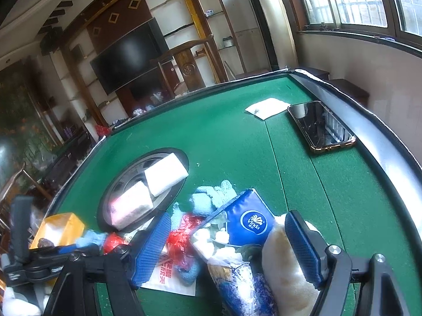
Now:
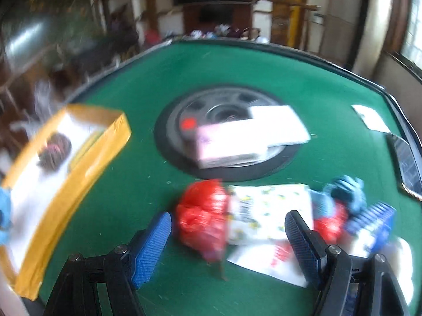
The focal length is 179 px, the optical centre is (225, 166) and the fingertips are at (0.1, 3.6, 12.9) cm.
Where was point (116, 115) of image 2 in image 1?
[69, 215]
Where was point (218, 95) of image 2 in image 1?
[131, 170]
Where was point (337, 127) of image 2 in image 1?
[226, 141]
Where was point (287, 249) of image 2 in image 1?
[168, 266]
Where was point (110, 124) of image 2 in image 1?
[66, 222]
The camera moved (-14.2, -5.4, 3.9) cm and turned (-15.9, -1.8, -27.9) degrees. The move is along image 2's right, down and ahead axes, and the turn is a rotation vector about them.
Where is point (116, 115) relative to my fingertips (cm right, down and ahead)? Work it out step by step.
In image 1: (69, 215)
Lens distortion: too large to triangulate
Estimated depth ≈ 22.1 cm
Right of the camera ≈ -16.2 cm
Down from the camera ≈ -7.5 cm
From the fingertips = (right, down, depth) - fingertips = (-16.2, -7.5, 22.1) - (0.1, 3.6, 12.9) = (-16.3, -11.1, 9.2) cm
Would closing now pinch that exact spot? no
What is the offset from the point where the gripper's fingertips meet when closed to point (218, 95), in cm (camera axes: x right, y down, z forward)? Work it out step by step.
In image 1: (131, 170)
Lens distortion: too large to triangulate
Estimated depth ≈ 30.7 cm
Right of the camera ≈ -1.3 cm
Down from the camera ≈ -13.1 cm
From the fingertips = (right, down, depth) - fingertips = (-1.3, -13.1, 30.7) - (0.1, 3.6, 12.9) = (-1.4, -16.7, 17.8) cm
Would closing now pinch that exact spot? no
